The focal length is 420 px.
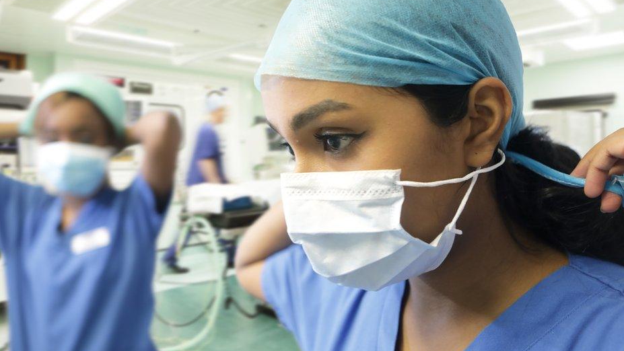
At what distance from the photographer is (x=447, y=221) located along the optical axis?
609 mm

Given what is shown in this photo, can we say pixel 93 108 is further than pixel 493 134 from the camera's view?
Yes

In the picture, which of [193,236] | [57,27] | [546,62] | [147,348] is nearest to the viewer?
[147,348]

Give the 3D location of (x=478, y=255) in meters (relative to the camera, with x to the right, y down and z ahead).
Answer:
(0.26, 0.12, 0.65)

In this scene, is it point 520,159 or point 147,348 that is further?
point 147,348

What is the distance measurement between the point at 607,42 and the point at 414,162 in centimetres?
633

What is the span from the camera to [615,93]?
621 centimetres

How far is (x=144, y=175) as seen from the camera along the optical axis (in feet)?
3.96

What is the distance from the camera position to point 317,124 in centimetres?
56

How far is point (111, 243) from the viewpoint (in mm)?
1097

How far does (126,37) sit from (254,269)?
3.77 meters

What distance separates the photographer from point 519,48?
655 mm

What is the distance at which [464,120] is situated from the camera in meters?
0.59

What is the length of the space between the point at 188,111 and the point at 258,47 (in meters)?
1.67

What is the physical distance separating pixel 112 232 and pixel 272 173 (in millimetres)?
2920

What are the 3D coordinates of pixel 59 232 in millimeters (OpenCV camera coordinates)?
(-668, 152, 1093)

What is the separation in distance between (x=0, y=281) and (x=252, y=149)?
249 centimetres

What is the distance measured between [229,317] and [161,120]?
2.16m

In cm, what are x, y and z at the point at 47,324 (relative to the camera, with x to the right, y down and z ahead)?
(-66, 37, 103)

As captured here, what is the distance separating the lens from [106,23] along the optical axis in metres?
3.95

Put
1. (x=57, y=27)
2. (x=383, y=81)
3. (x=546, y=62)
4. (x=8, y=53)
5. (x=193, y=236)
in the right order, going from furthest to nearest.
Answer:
(x=546, y=62) → (x=8, y=53) → (x=57, y=27) → (x=193, y=236) → (x=383, y=81)

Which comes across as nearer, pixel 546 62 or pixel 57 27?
pixel 57 27

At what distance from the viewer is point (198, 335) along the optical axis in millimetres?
2642
